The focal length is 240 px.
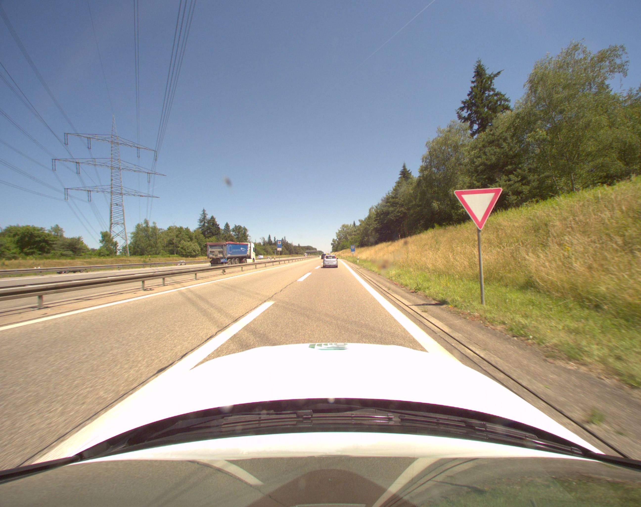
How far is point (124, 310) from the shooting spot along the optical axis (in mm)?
7249

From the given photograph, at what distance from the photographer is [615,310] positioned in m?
4.35

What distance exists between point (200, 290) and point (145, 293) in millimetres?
2237

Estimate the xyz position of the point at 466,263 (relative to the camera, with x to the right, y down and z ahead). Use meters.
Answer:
(5.81, 0.48, 9.88)

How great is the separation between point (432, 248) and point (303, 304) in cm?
1193

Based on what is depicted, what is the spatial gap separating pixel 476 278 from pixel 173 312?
10.2 metres

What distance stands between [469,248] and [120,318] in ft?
44.6

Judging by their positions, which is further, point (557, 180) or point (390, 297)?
point (557, 180)

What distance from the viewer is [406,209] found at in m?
48.2

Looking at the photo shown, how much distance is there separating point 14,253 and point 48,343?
267 feet

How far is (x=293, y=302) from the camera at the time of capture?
7.78 meters

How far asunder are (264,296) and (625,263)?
9265 millimetres

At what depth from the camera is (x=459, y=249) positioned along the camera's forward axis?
1236cm

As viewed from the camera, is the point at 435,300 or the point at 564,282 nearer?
the point at 564,282

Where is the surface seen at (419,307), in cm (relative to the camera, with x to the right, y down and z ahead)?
(253, 146, 642)

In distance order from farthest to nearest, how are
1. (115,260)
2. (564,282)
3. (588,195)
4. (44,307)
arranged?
1. (115,260)
2. (588,195)
3. (44,307)
4. (564,282)

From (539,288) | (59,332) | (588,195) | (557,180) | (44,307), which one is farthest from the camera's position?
(557,180)

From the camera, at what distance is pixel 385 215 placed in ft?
207

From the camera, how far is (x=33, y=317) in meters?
6.53

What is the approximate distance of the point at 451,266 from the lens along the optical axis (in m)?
11.5

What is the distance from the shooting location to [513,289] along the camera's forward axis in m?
6.93

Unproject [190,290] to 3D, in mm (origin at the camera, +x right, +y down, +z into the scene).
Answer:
(-6319, 1762, 11269)

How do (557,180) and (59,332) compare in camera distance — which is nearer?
(59,332)
